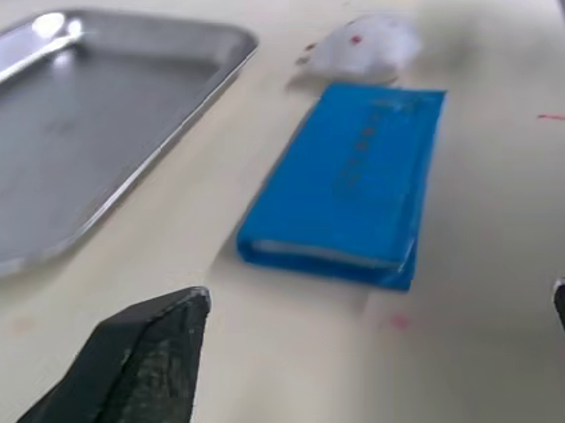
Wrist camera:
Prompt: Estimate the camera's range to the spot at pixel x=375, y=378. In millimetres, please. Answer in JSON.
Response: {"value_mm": 209}

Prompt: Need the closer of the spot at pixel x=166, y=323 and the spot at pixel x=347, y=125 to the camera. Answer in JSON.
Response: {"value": "spot at pixel x=166, y=323"}

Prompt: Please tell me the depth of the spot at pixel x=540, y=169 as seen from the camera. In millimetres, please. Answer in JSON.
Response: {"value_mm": 314}

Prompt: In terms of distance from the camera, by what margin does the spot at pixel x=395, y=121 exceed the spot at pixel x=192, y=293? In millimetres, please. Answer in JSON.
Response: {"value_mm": 230}

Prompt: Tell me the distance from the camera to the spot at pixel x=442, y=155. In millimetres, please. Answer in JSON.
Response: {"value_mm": 335}

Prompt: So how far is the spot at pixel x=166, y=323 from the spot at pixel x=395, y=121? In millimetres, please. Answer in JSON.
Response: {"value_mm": 271}

